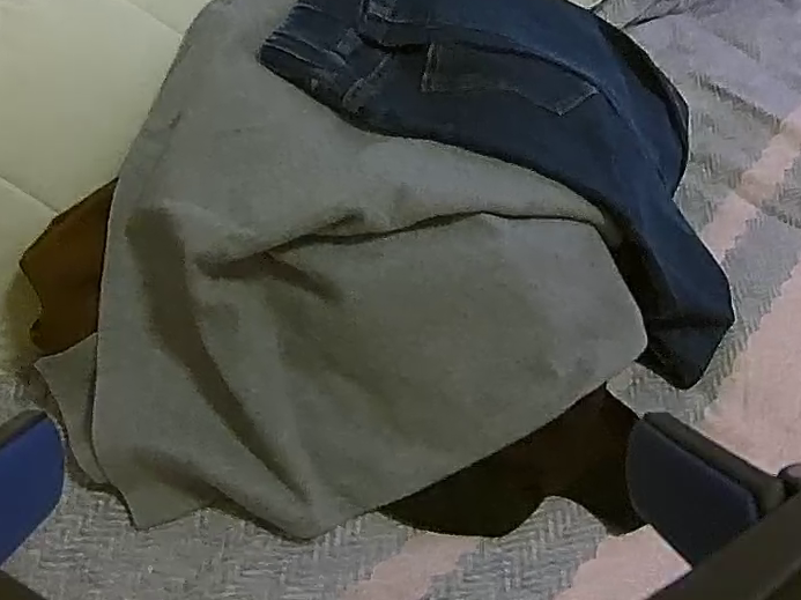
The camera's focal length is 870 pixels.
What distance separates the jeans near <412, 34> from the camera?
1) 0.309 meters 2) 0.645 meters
2) 0.645 meters

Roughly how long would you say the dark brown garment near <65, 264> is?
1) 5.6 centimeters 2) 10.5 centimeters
2) 10.5 centimeters

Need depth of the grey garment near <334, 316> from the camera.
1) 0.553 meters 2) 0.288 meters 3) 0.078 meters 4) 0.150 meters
1) 0.553 meters

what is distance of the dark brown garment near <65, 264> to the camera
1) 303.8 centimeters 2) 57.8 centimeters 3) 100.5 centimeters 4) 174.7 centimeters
2) 57.8 centimeters

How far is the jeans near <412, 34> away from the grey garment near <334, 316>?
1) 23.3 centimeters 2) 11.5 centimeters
1) 23.3 centimeters

